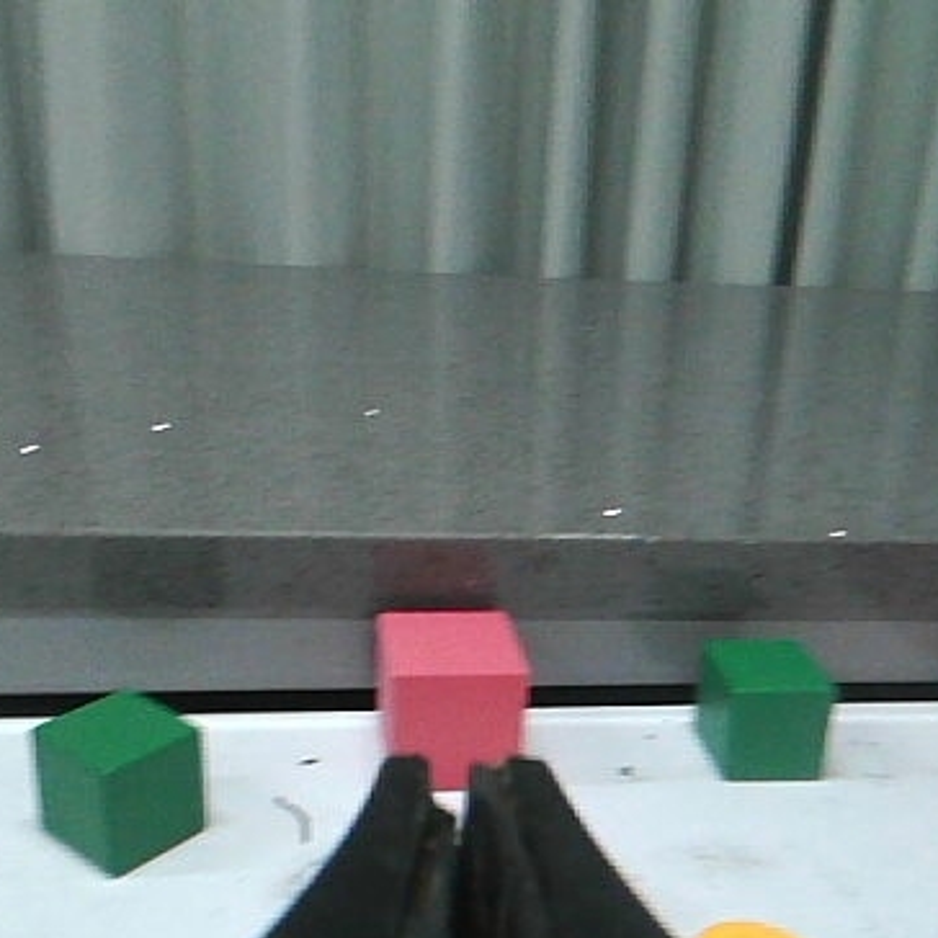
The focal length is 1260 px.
Q: Determine the physical width of the pink cube at pixel <452, 663>. Report lengths in centimeters. Round it. Leave out the unit.
A: 6
Q: Give me the depth of the pink cube at pixel <452, 663>. Report lengths in centimeters. Round it. Leave out the unit.
A: 54
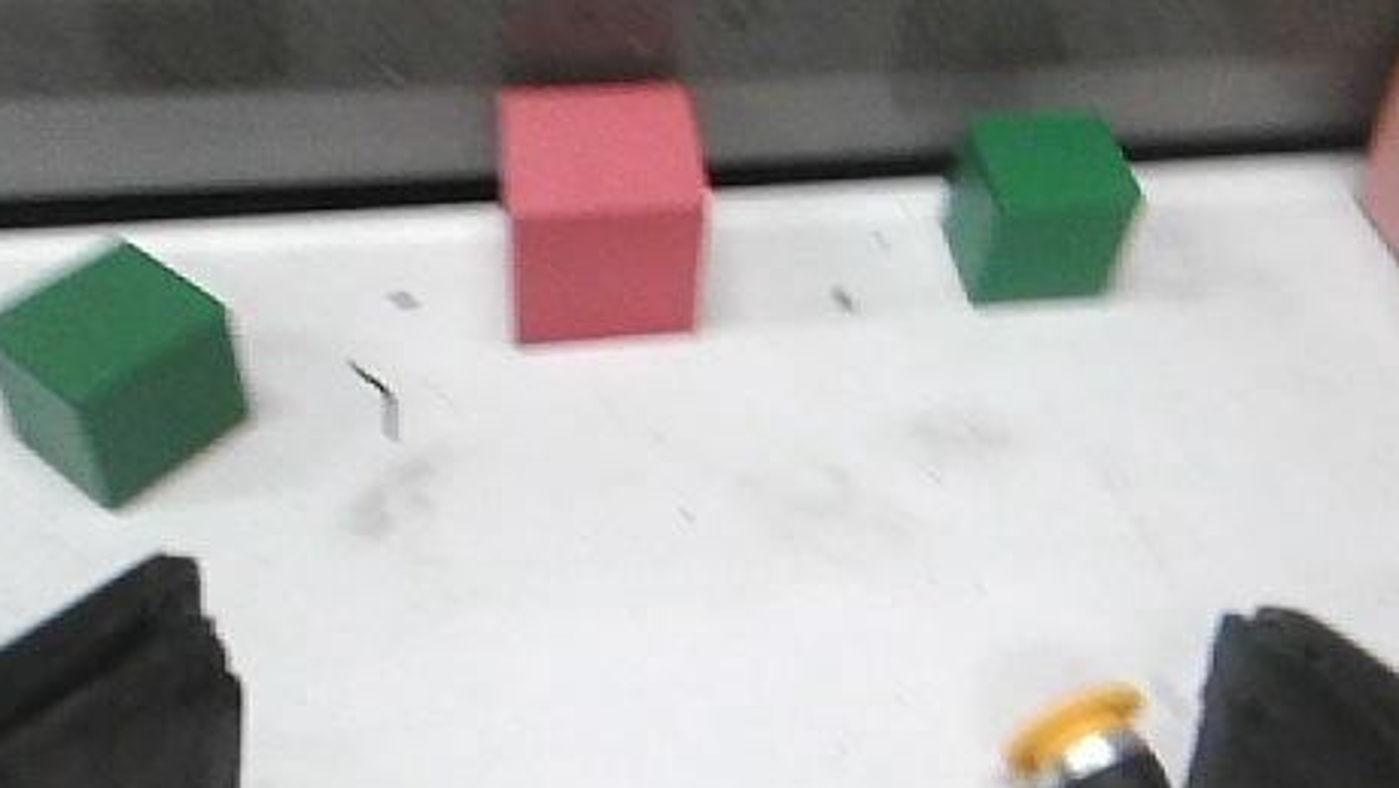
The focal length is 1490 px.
Q: Give me the depth of the pink cube at pixel <606, 193>. Report lengths in centimeters. Round it. Leave out the unit.
A: 44
